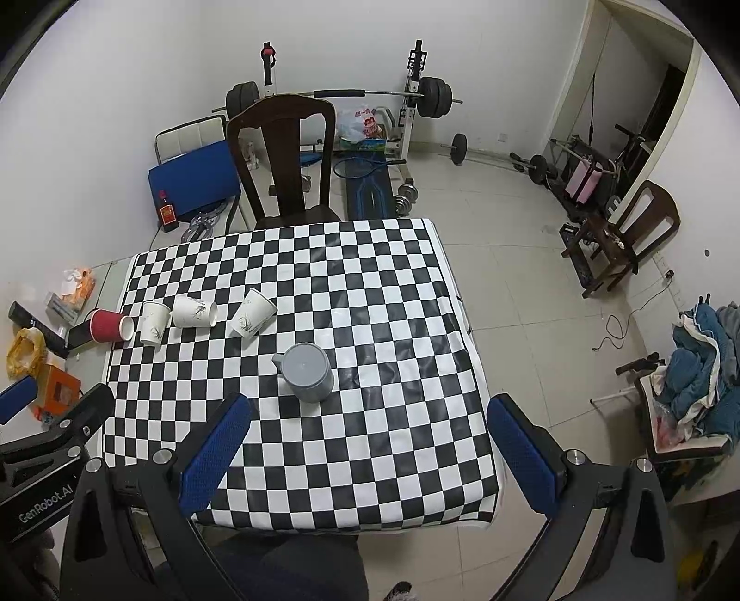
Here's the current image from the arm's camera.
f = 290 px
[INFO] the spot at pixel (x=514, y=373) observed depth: 1.3m
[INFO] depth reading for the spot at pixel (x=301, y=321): 0.6m
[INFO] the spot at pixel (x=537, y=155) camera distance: 2.1m
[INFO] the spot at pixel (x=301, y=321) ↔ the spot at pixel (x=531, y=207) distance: 2.4m
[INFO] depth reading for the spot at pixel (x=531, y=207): 2.1m
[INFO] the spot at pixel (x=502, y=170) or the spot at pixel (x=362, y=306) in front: The spot at pixel (x=362, y=306)
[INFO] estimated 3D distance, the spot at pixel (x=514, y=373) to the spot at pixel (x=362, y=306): 1.1m
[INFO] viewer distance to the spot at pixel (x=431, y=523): 0.4m
